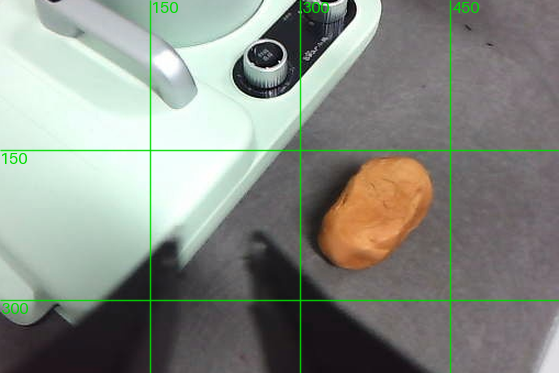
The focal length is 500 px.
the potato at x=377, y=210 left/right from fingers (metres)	right: 0.105
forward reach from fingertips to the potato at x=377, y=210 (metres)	0.184
